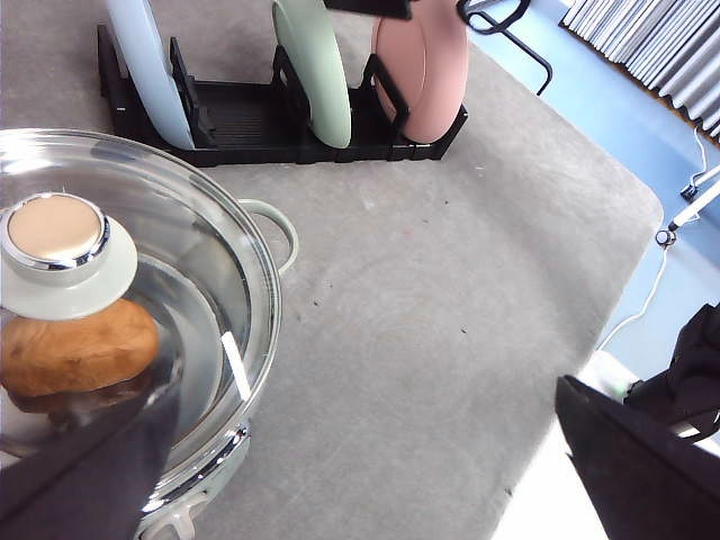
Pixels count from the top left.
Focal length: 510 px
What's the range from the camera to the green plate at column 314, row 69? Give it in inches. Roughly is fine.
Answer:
19 inches.
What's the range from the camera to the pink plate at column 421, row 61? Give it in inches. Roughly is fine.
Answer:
22 inches.
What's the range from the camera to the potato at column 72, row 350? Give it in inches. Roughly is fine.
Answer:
12 inches.
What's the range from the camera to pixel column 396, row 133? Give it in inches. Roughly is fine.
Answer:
26 inches.
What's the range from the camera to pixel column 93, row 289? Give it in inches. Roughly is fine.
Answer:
10 inches.
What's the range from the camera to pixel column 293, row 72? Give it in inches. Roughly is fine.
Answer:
23 inches.
